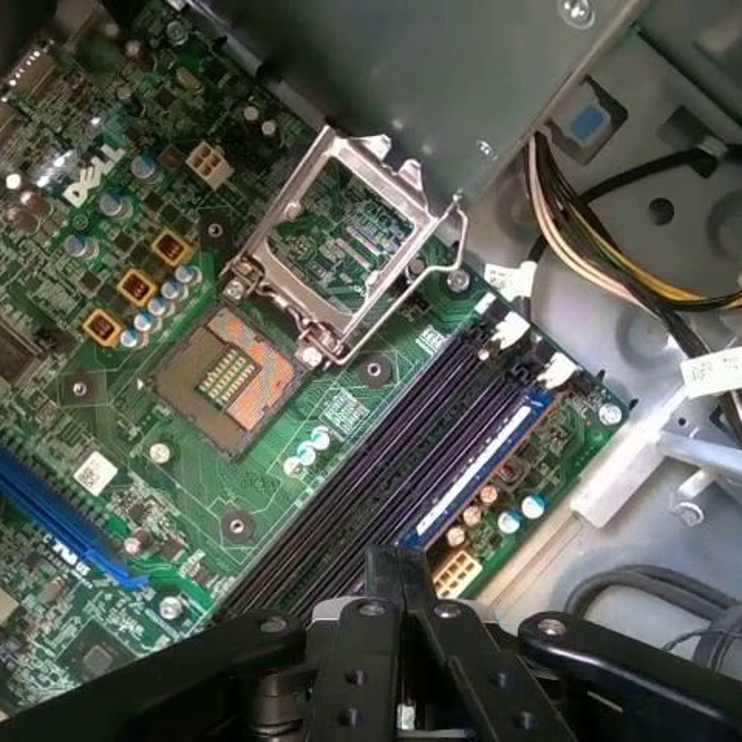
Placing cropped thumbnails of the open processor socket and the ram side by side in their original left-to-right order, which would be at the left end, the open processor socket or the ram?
the open processor socket
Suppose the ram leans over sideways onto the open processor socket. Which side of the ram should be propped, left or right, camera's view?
left
